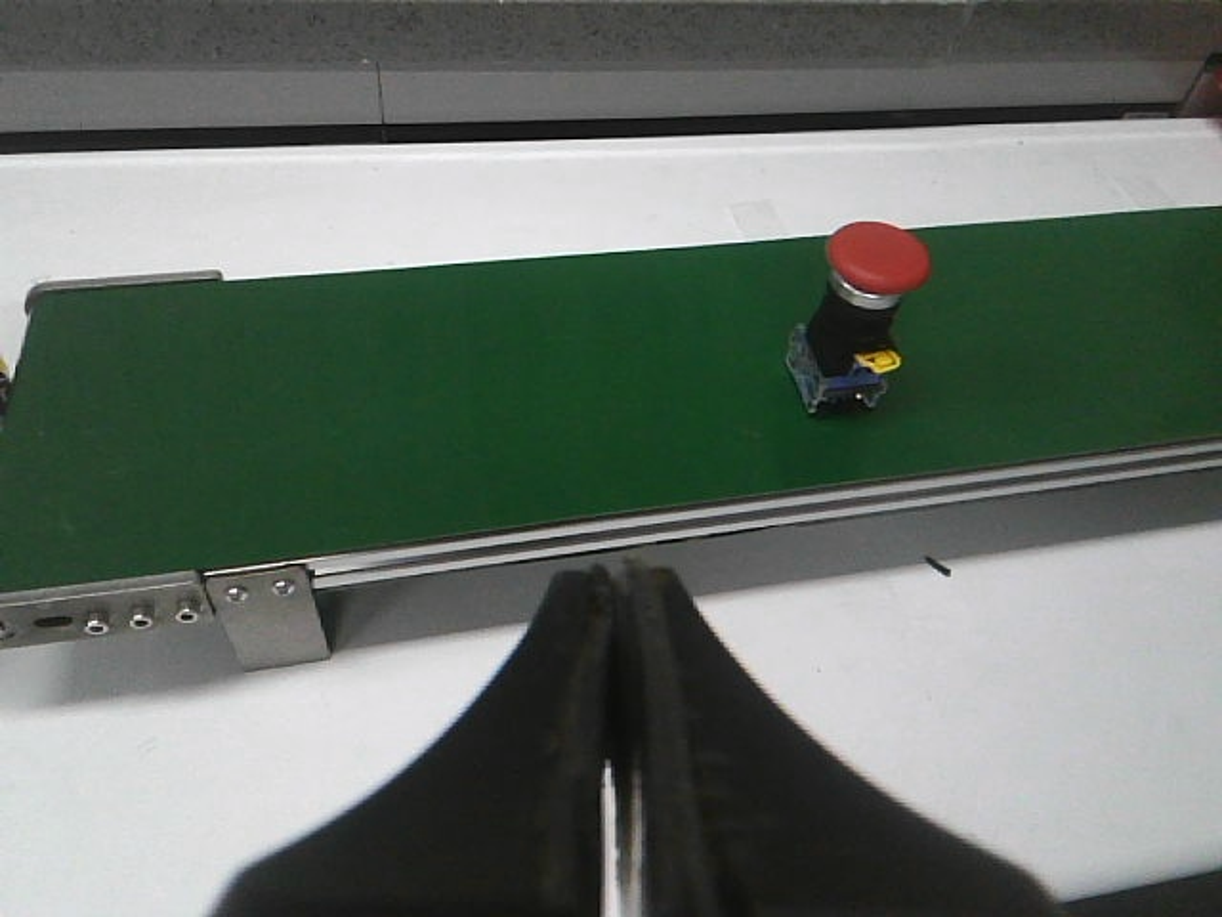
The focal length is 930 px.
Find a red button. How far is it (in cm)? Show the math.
Location: (881, 258)
Edge pixels: (829, 257), (928, 257)
Size in pixels = 928 - 829 = 99 px
Actual size ≈ 3.6 cm
Distance = focal length * actual size / size in pixels = 930 * 3.6 / 99 = 33.8 cm
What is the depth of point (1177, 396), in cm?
41.6
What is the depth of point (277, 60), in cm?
55.0
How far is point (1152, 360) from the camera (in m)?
0.43
